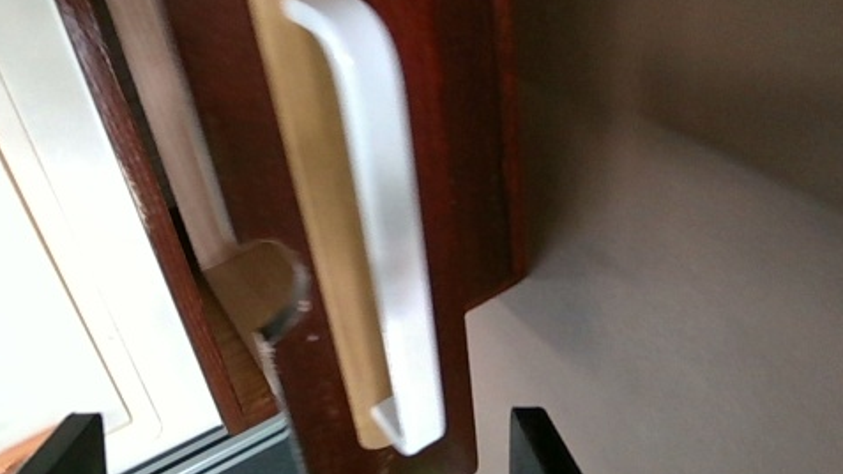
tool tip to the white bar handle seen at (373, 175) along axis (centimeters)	2.7
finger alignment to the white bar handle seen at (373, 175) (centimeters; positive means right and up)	+1.8, +4.6
